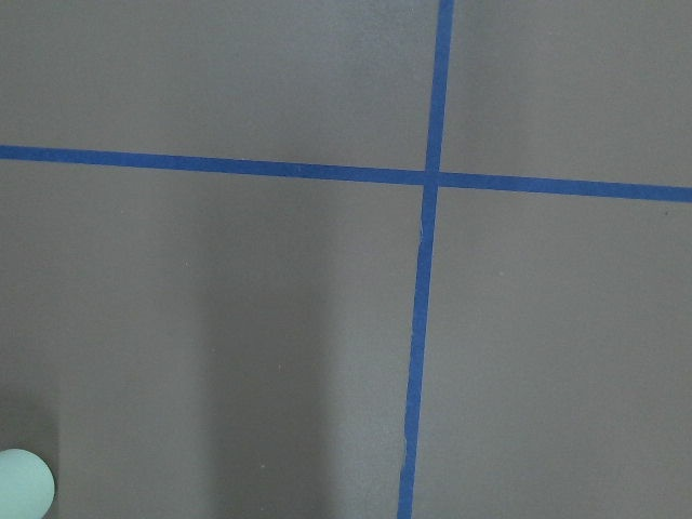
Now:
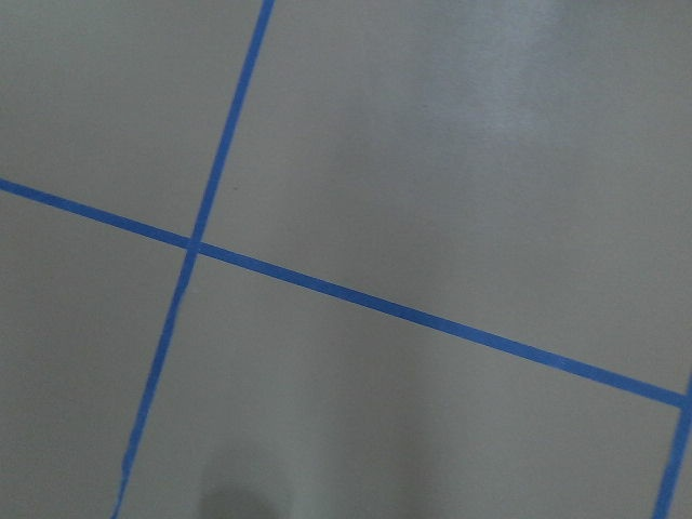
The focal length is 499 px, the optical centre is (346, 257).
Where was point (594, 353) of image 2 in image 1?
[356, 154]
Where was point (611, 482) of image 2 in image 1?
[400, 285]
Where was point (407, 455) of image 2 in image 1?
[189, 312]
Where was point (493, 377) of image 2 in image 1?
[260, 207]
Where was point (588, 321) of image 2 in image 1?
[344, 122]
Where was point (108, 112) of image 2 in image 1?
out of view
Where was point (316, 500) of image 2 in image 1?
[107, 383]
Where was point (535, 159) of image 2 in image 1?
out of view
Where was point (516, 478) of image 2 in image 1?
[305, 306]
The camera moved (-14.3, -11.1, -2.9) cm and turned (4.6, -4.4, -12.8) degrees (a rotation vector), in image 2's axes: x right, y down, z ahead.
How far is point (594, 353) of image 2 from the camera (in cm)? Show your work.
In image 1: (356, 154)
Lens distortion: small
With the camera's turn undone = (356, 154) rotated by (-4.6, 4.4, 12.8) degrees = (412, 203)
Disparity in x = 412 - 594 = -182 px
Pixels from centre = 412 - 346 = 66 px
Depth = (focal length · move right - pixels from centre · move ahead) / disparity = (499 · (-14.3) - 66 · (-2.9)) / (-182) = (-7135.7 - (-191.4)) / (-182) = -6944.3 / (-182) = 38.2 cm
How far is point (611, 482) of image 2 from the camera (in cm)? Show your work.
In image 1: (400, 285)
Lens distortion: small
With the camera's turn undone = (400, 285) rotated by (-4.6, 4.4, 12.8) degrees = (427, 342)
Disparity in x = 427 - 611 = -184 px
Pixels from centre = 427 - 346 = 81 px
Depth = (focal length · move right - pixels from centre · move ahead) / disparity = (499 · (-14.3) - 81 · (-2.9)) / (-184) = (-7135.7 - (-234.9)) / (-184) = -6900.8 / (-184) = 37.5 cm
